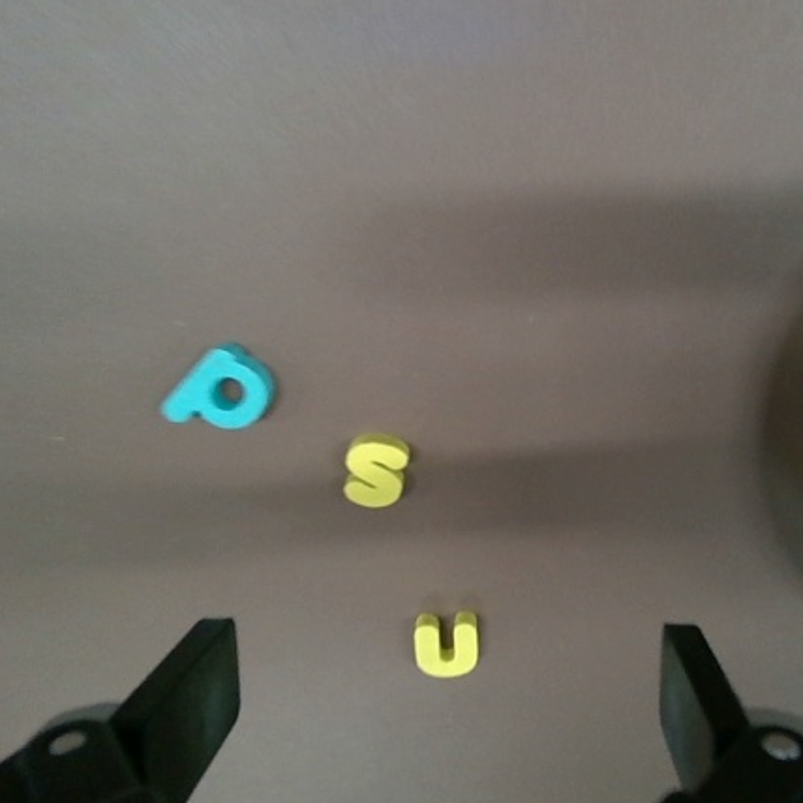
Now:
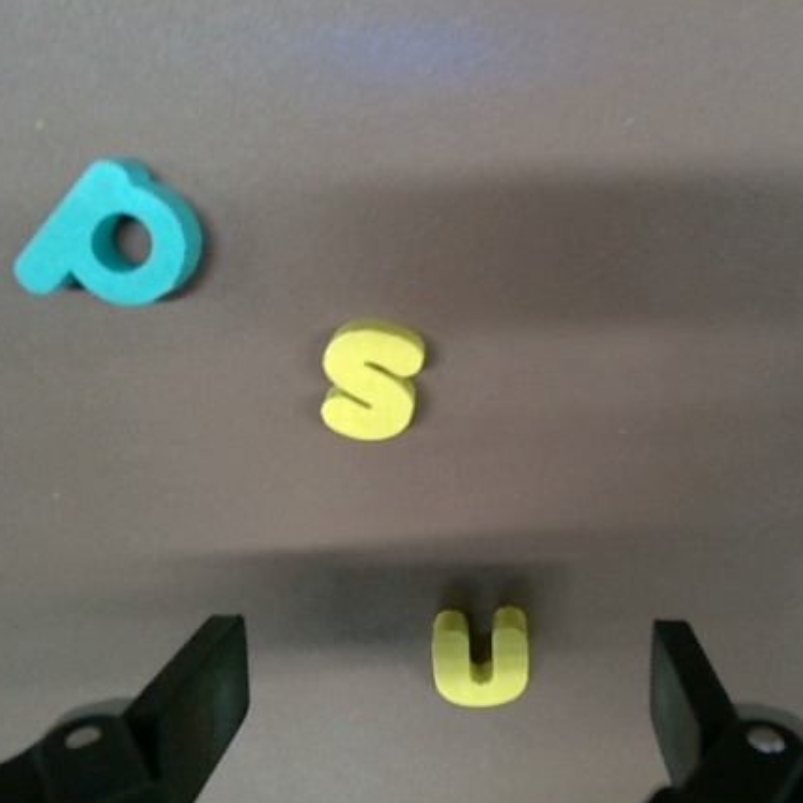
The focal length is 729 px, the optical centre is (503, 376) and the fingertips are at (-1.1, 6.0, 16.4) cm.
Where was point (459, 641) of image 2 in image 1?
[432, 633]
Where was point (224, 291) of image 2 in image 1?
[286, 417]
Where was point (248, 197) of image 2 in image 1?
[303, 362]
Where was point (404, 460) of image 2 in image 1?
[396, 518]
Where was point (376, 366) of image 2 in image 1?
[378, 463]
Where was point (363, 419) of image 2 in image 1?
[370, 494]
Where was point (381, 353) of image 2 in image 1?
[381, 456]
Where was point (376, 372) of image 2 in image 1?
[378, 467]
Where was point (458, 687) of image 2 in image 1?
[432, 664]
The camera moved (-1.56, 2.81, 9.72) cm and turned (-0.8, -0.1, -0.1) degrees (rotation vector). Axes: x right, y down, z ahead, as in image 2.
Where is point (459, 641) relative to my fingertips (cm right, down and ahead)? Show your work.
In image 1: (432, 633)
Lens distortion: small
Corrected for the turn = (432, 633) rotated by (0.8, 0.1, 0.1) degrees = (433, 621)
Parallax in x = 433 − 459 = -26 px
Pixels from centre = 433 − 503 = -70 px
Depth = (focal length × move right − pixels from centre × move ahead) / parallax = (729 × (-1.56) − (-70) × 9.72) / (-26) = (-1137.24 − (-680.4)) / (-26) = -456.84 / (-26) = 17.6 cm
Right of the camera = (x − centre x) × depth / focal length = (459 − 503) × 17.6 / 729 = -1.1 cm
Down from the camera = (y − centre y) × depth / focal length = (641 − 376) × 17.6 / 729 = 6.4 cm
From the fingertips = (right, down, depth) − fingertips = (-1.1, 6.4, 17.6) − (-1.1, 6.0, 16.4) = (0.0, 0.4, 1.2) cm
If I closed now, would that point be between the fingertips? maybe
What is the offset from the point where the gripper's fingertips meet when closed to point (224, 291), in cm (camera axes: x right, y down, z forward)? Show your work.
In image 1: (286, 417)
Lens distortion: small
Corrected for the turn = (286, 417) rotated by (0.8, 0.1, 0.1) degrees = (287, 406)
Parallax in y = 406 − 291 = 115 px
Pixels from centre = 406 − 376 = 30 px
Depth = (focal length × move down − pixels from centre × move ahead) / parallax = (729 × 2.81 − 30 × 9.72) / 115 = (2048.49 − 291.6) / 115 = 1756.89 / 115 = 15.3 cm
Right of the camera = (x − centre x) × depth / focal length = (224 − 503) × 15.3 / 729 = -5.9 cm
Down from the camera = (y − centre y) × depth / focal length = (291 − 376) × 15.3 / 729 = -1.8 cm
From the fingertips = (right, down, depth) − fingertips = (-5.9, -1.8, 15.3) − (-1.1, 6.0, 16.4) = (-4.8, -7.8, -1.1) cm
If I closed now, would that point be between the fingertips? no
